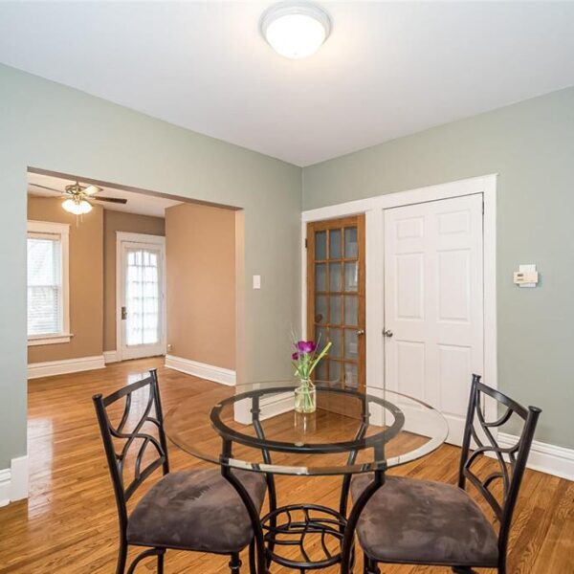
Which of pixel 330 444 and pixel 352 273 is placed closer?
pixel 330 444

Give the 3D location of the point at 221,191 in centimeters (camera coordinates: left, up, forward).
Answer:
(61, 88, 343)

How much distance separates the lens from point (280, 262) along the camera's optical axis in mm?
3975

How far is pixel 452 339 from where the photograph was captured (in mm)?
3074

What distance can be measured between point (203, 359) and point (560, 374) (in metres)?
4.30

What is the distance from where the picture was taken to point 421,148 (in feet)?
10.7

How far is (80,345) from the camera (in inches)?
233

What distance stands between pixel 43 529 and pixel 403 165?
3655mm

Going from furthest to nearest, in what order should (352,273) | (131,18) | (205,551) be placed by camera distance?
1. (352,273)
2. (131,18)
3. (205,551)

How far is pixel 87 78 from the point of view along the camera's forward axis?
7.96 ft

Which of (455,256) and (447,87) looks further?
(455,256)

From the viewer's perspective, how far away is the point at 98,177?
263 centimetres

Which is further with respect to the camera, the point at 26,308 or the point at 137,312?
the point at 137,312

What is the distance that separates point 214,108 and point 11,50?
1.25m

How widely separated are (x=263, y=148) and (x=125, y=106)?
1.31 meters

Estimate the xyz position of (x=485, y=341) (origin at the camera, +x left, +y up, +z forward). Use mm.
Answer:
(-1549, -422, 2889)

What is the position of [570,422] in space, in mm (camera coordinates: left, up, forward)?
(-1936, -924, 2527)

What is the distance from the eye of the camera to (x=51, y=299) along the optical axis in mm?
5695

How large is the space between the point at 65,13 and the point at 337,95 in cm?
166

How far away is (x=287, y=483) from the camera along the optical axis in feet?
8.05

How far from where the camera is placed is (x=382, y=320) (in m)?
3.49

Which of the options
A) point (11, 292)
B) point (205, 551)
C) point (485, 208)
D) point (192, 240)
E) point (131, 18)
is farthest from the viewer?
point (192, 240)

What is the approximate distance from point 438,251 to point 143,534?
284cm
